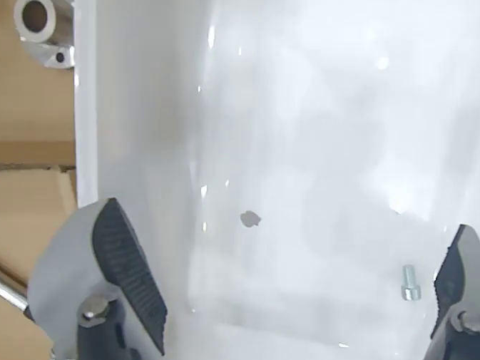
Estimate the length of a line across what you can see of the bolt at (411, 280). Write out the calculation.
Physical size ≈ 2.6 cm
Endpoints: (411, 264), (411, 301)
Size in pixels = 301 - 264 = 37 px
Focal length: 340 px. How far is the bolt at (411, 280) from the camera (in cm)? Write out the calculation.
Depth = focal length * physical size / size in pixels = 340 * 2.6 / 37 = 23.9 cm
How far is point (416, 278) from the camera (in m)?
0.225
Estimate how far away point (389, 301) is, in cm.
23.2
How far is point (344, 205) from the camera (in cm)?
22.0
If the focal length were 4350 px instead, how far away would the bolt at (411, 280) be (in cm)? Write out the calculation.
Depth = focal length * physical size / size in pixels = 4350 * 2.6 / 37 = 305.7 cm
